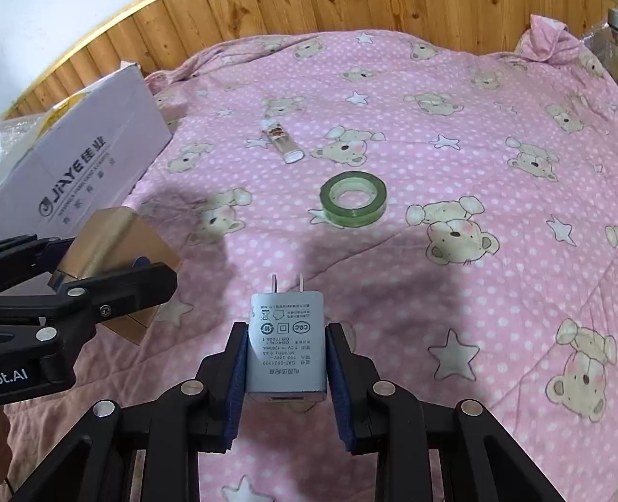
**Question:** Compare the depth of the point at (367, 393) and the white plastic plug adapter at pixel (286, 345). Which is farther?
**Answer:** The white plastic plug adapter at pixel (286, 345)

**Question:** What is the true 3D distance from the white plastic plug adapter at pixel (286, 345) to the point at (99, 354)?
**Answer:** Approximately 6.5 in

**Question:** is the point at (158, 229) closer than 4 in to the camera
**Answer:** No

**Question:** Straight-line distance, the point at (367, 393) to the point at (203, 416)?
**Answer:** Approximately 1.8 in

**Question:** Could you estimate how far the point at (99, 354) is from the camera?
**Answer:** Approximately 6.7 in

